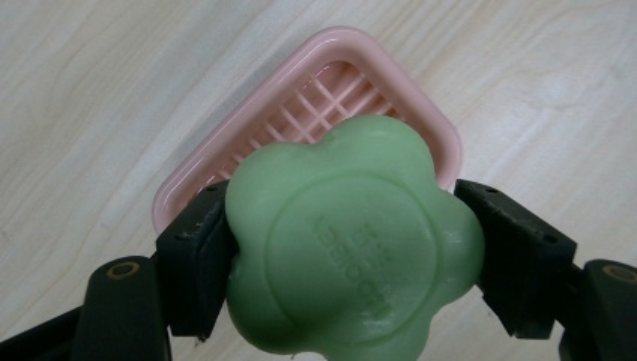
Input: Is the spot at (607, 184) more distant from the camera than 10 centimetres?
Output: yes
Input: The pink soap dish near (209, 161) is further than the green soap bar near (349, 244) by how much in cm?
Output: 6.7 centimetres
Input: Tell me the distance between the spot at (359, 318) and the pink soap dish near (209, 161). In cm, please.
Output: 9.4 centimetres
Input: What's nearer the camera in this picture, the spot at (117, 145) or the spot at (359, 318)?
Output: the spot at (359, 318)
Input: Work out how far the spot at (419, 27) is from the camera's viewpoint. In cm, please.
Output: 16.2 centimetres
Input: In the actual world, the spot at (99, 244) is how far from the green soap bar near (349, 244) in cm?
Output: 15.7 centimetres
Input: Answer this for the image: the spot at (383, 106) closer to the camera than the spot at (379, 337)?
Output: no
